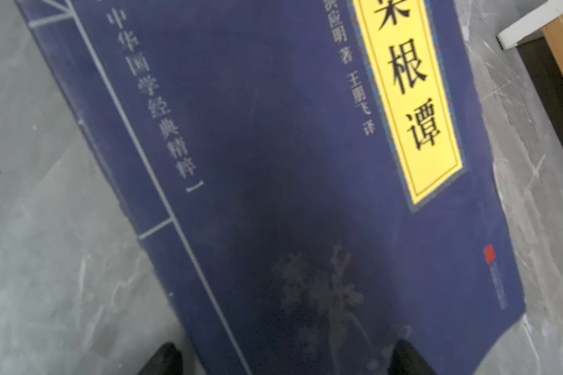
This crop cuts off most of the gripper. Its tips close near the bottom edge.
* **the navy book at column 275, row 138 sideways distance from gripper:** Left: 0.1 cm.
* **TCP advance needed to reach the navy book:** 3.3 cm.
